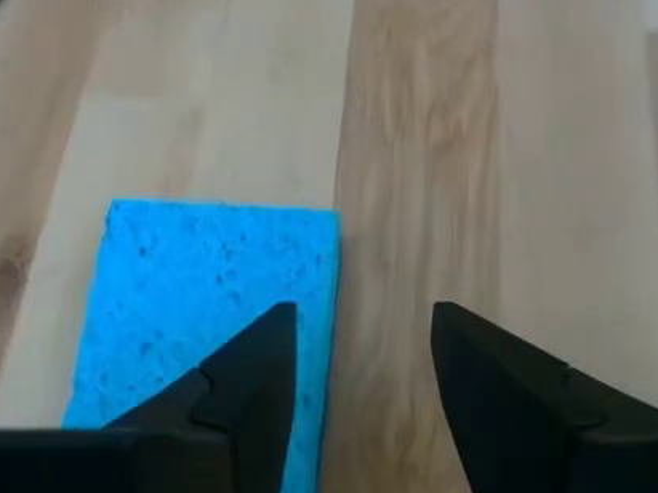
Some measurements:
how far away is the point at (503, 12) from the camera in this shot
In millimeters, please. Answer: That's 165 millimeters.
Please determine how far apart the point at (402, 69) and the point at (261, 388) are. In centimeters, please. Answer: I get 12.1 centimeters.
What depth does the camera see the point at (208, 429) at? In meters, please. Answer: The point at (208, 429) sits about 0.058 meters away.
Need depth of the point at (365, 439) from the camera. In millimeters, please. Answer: Approximately 129 millimeters.
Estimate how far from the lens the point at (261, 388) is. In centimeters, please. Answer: Depth: 7.1 centimeters.
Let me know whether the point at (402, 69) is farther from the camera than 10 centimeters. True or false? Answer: true
